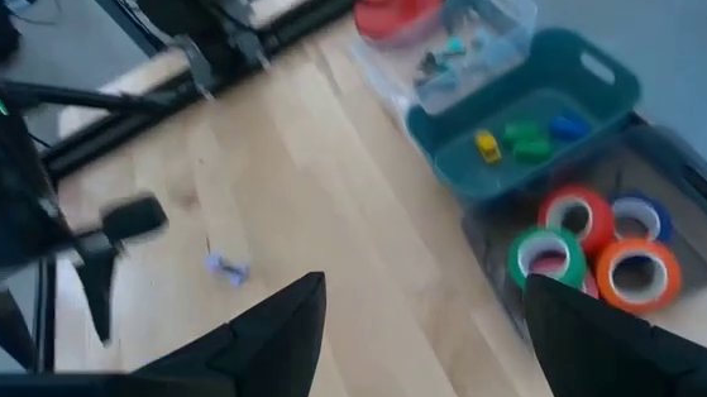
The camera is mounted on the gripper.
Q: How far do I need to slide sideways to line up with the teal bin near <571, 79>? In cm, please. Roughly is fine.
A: Approximately 19 cm to the right.
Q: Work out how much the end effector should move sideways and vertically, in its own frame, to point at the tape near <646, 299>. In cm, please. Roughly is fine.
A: Go 19 cm to the right and 12 cm down.
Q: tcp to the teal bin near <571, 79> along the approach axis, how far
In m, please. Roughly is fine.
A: 0.39 m ahead.
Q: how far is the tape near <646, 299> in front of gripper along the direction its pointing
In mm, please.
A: The tape near <646, 299> is 190 mm ahead.
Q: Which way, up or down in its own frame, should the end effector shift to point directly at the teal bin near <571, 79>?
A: Go up.
